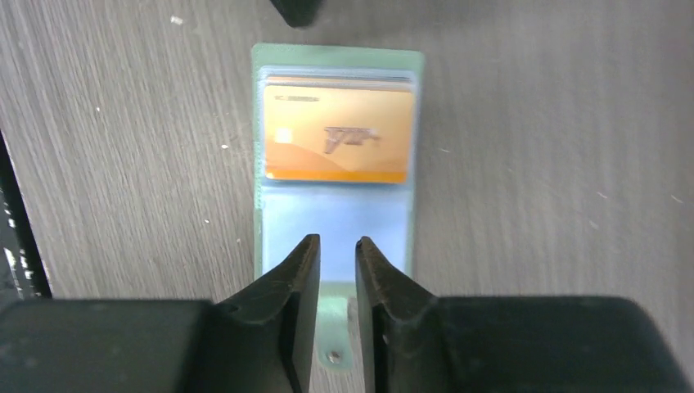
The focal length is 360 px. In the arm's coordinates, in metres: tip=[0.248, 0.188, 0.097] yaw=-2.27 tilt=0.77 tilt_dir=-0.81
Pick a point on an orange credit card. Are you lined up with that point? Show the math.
Orange credit card: at (338, 130)
Going straight down, the gripper lands at: (324, 217)
Offset right in the picture ≈ 0.007 m
Offset up in the picture ≈ 0.053 m
Picture right, in the arm's axes = (cos(yaw), sin(yaw)) = (cos(-2.27), sin(-2.27)) = (-0.644, -0.765)
Picture up, in the arm's axes = (-sin(yaw), cos(yaw)) = (0.765, -0.644)
Move = offset right × picture right + offset up × picture up = 0.007 × (-0.644, -0.765) + 0.053 × (0.765, -0.644) = (0.036, -0.039) m
New position = tip + move = (0.248, 0.188) + (0.036, -0.039) = (0.284, 0.149) m
Length of the move = √(0.036² + (-0.039)²) = 0.053 m
Lined up (within 0.02 m)? 0.053 ≥ 0.02, so no
